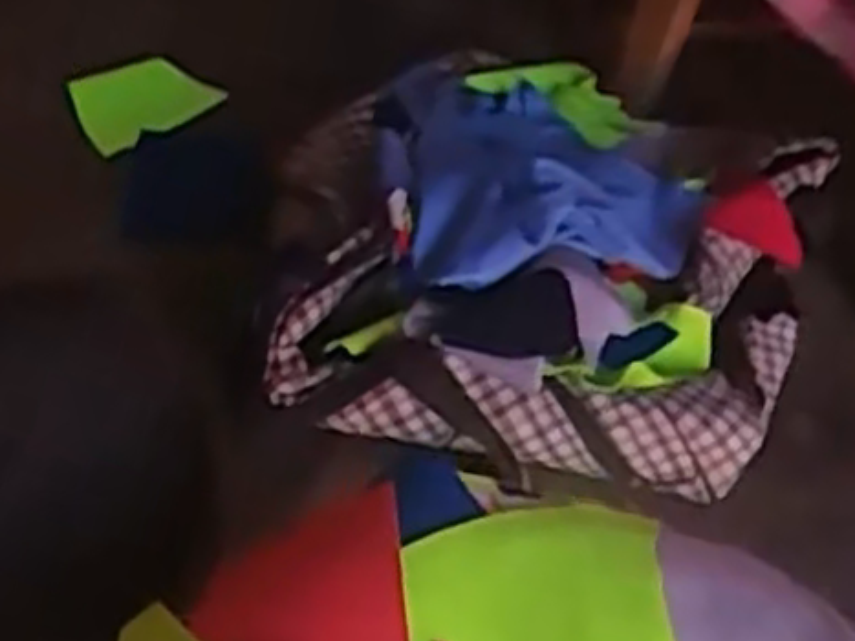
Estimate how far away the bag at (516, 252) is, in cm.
103.4
